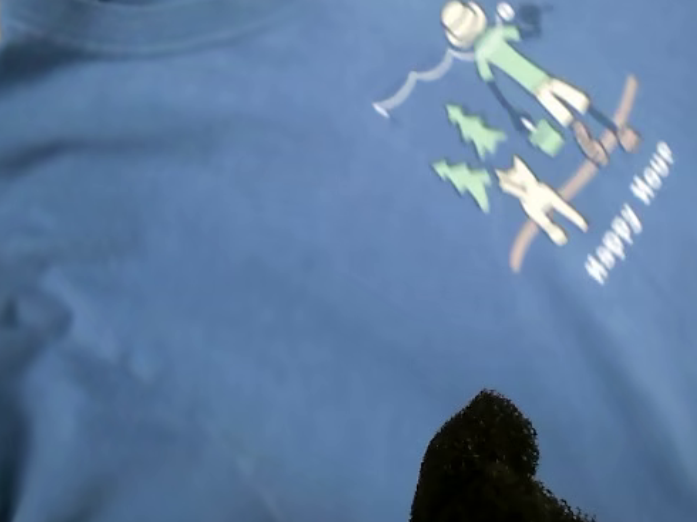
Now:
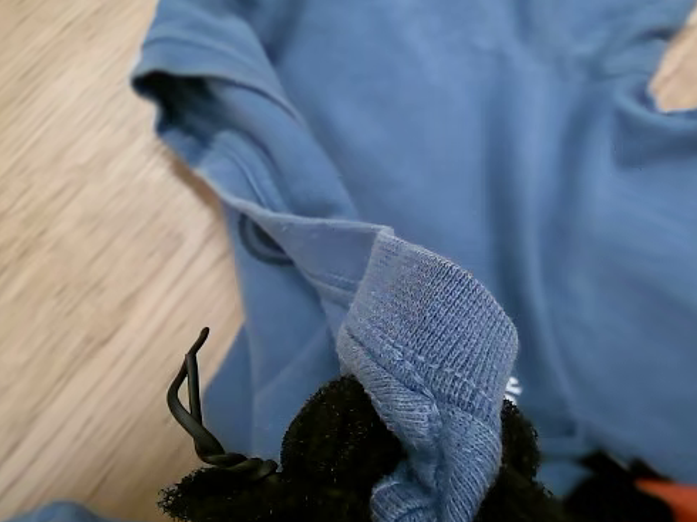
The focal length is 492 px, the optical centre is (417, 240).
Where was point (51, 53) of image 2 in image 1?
out of view
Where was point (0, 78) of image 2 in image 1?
out of view
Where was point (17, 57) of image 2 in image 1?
out of view
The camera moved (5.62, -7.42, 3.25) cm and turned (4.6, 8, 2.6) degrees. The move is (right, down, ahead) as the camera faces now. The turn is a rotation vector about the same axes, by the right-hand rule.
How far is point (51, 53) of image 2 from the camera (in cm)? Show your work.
In image 1: out of view, so can't triangulate
Depth by eye ≈ 20.9 cm
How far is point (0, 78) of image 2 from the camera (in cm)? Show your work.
In image 1: out of view, so can't triangulate
Depth by eye ≈ 20.1 cm
